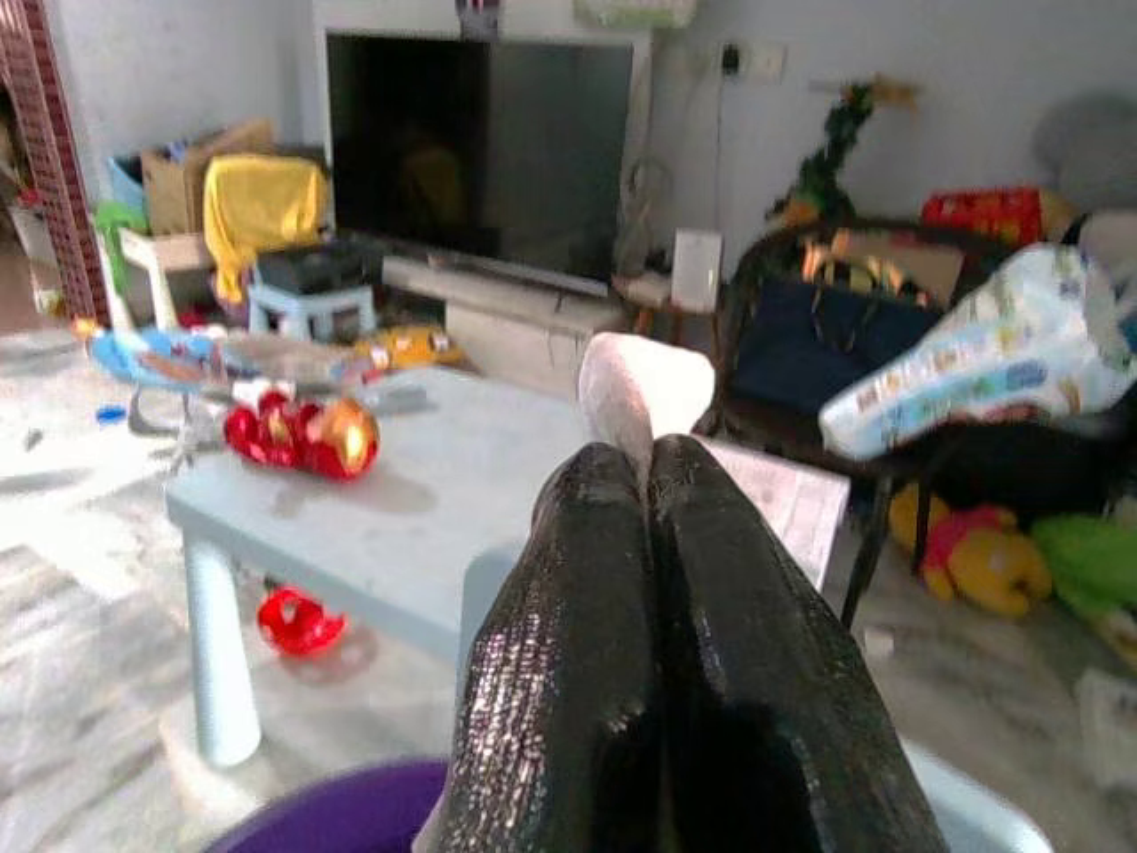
Query: How long is the toy near (329, 439) from one end to the other?
a) 20 centimetres b) 8 centimetres c) 12 centimetres d) 33 centimetres
Result: a) 20 centimetres
Query: What would you say the width of the toy near (329, 439) is?
a) 4 centimetres b) 8 centimetres
Result: b) 8 centimetres
Query: How much distance separates the camera from the toy near (329, 439)?
a) 31 centimetres b) 51 centimetres c) 142 centimetres d) 85 centimetres
Result: d) 85 centimetres
